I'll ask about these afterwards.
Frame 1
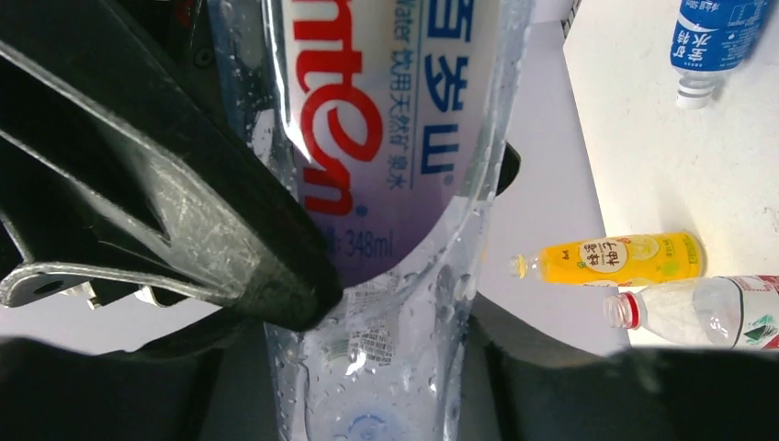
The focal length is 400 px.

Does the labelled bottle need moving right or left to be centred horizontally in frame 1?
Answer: left
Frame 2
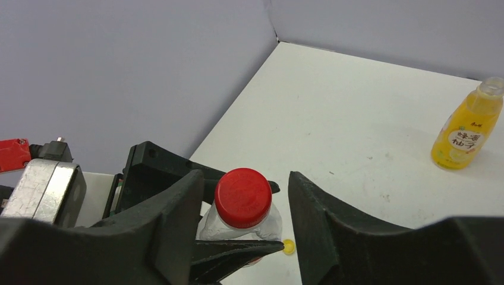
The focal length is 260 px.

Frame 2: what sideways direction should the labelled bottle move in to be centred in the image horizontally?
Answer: left
